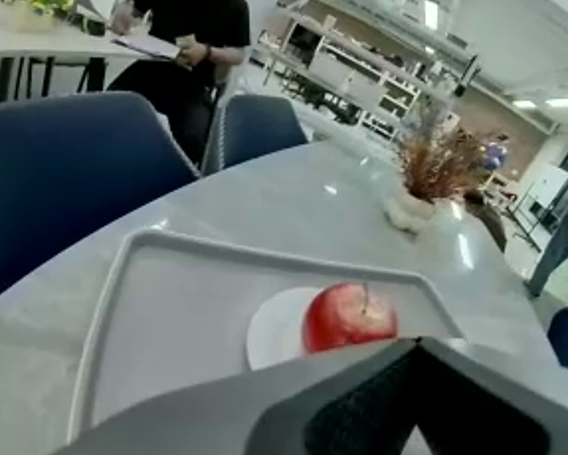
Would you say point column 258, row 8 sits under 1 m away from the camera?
no
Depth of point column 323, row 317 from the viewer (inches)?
9.3 in
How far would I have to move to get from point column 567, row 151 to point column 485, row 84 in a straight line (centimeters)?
194.7 cm
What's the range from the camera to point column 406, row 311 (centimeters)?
37.1 cm
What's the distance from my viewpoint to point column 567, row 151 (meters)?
3.412 m
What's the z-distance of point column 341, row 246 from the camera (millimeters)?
479 mm
